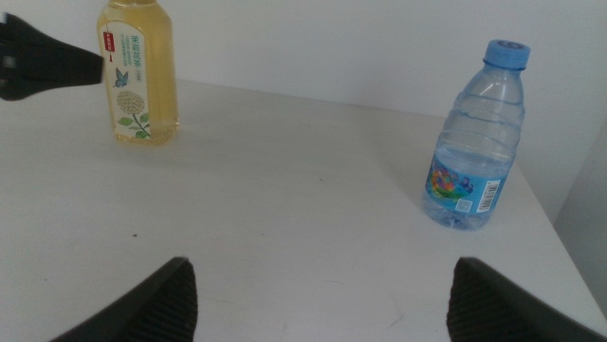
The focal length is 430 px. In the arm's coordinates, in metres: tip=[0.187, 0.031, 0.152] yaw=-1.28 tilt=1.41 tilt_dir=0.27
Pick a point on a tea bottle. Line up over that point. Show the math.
Tea bottle: pixel (139, 70)
Spot straight below the gripper: below the image
Error right in the image ≈ -0.161 m
Error up in the image ≈ 0.323 m
Image right, in the arm's axes = (cos(yaw), sin(yaw)) = (cos(-1.28), sin(-1.28)) = (0.287, -0.958)
Image up, in the arm's axes = (-sin(yaw), cos(yaw)) = (0.958, 0.287)
Move = error right * image right + error up * image up = -0.161 * (0.287, -0.958) + 0.323 * (0.958, 0.287) = (0.263, 0.247) m
New position = tip + move = (0.187, 0.031) + (0.263, 0.247) = (0.450, 0.278) m
Distance to move = sqrt(0.263^2 + 0.247^2) = 0.361 m
Lined up to begin with (within 0.02 m)? 0.361 >= 0.02, so no
